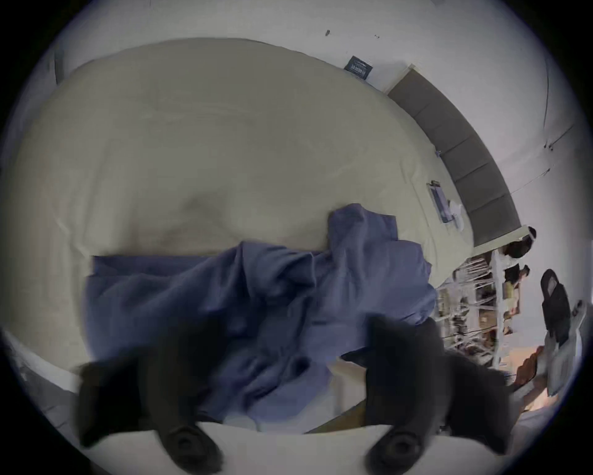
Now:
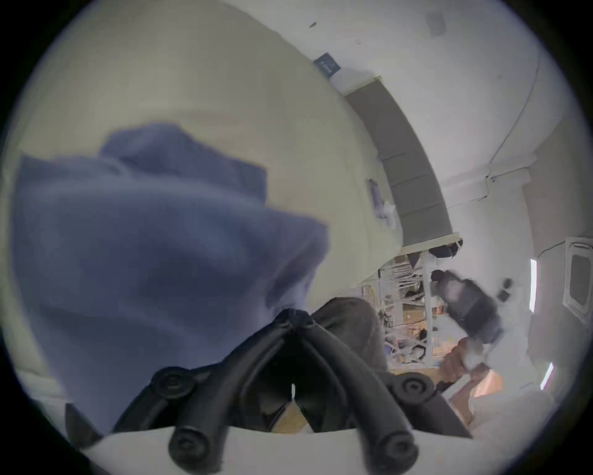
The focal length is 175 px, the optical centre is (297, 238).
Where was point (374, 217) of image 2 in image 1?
[441, 222]
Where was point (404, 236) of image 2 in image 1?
[474, 235]
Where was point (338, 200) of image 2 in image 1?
[399, 217]
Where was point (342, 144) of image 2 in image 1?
[396, 151]
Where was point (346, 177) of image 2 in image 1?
[405, 188]
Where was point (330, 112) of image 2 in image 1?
[375, 119]
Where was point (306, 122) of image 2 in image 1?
[354, 142]
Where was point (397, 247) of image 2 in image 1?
[469, 248]
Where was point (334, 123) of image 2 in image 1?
[382, 130]
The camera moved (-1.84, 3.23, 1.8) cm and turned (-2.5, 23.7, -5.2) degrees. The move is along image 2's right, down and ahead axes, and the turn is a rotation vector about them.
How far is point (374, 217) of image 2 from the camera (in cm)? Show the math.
Match in image 1: (441, 222)
Lens distortion: too large to triangulate
Depth by eye ≈ 54.8 cm
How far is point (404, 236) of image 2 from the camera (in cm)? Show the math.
Match in image 1: (474, 235)
Lens distortion: too large to triangulate
Depth by eye ≈ 80.6 cm
